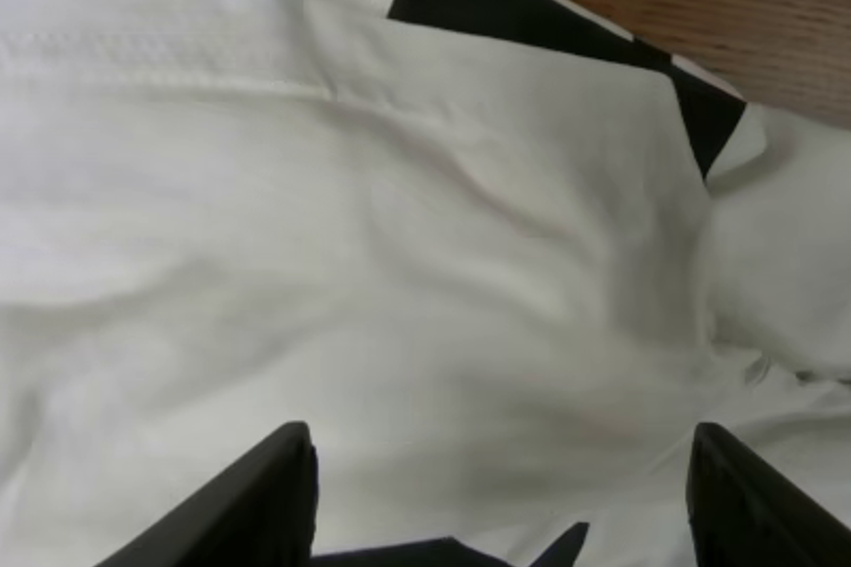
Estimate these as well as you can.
Could you estimate how far the white cloth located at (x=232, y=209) is from the fingertips of the gripper? (in m) Leave out the unit. Answer: 0.078
